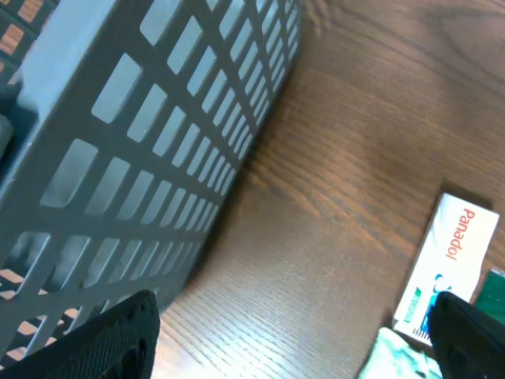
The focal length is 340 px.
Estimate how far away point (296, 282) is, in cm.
33.3
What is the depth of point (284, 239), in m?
0.343
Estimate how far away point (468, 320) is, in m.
0.075
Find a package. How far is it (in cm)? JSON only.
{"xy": [446, 272], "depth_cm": 29.5}
